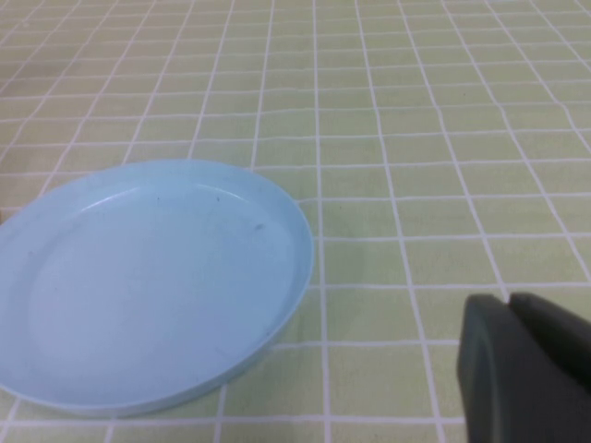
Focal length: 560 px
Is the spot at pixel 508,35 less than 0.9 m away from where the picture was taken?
yes
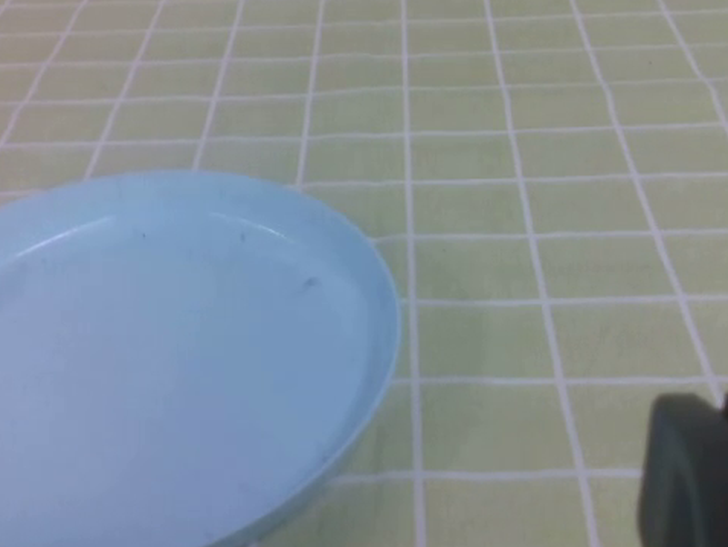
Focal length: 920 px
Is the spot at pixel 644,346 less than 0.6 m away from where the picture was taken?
yes
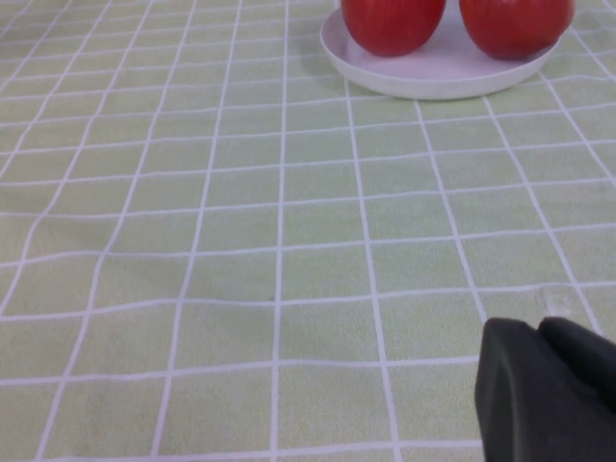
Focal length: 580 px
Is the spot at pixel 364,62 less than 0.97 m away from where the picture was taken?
yes
